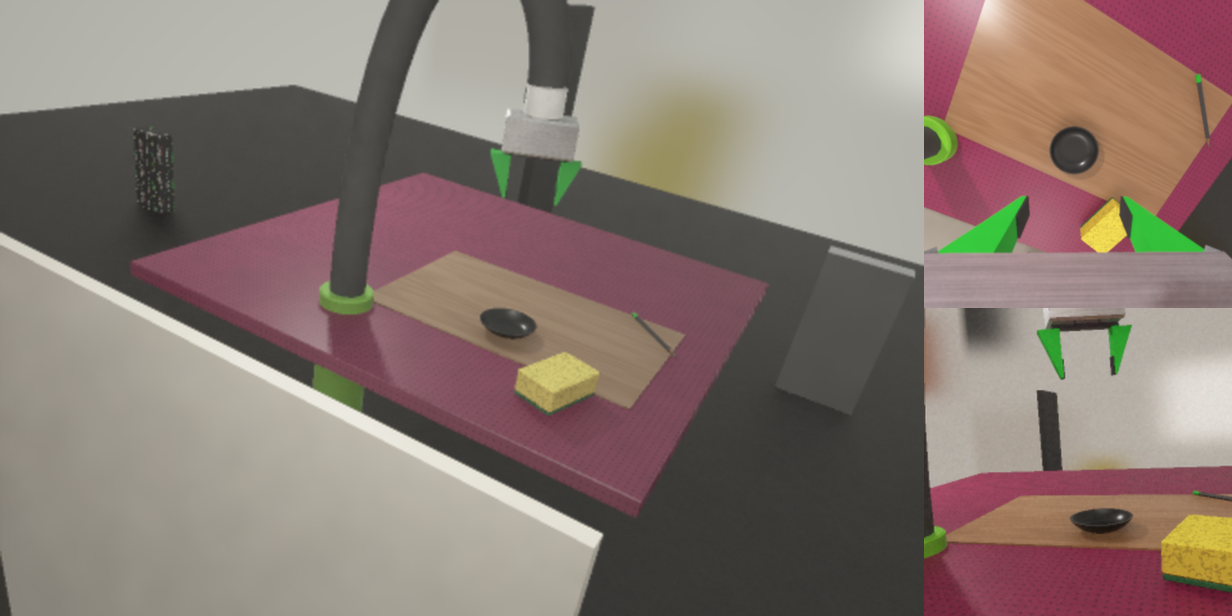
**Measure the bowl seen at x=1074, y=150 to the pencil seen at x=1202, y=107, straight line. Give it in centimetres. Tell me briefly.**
Around 26.7 centimetres.

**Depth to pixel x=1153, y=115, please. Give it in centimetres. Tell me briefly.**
Around 35.3 centimetres.

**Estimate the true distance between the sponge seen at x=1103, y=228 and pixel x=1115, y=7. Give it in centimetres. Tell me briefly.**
Estimated: 41.0 centimetres.

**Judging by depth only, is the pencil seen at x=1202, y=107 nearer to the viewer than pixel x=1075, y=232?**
yes

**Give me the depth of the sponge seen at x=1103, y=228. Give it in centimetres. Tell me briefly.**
Somewhere near 36.7 centimetres.

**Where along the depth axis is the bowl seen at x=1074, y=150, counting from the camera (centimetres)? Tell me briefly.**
Looks like 36.0 centimetres.

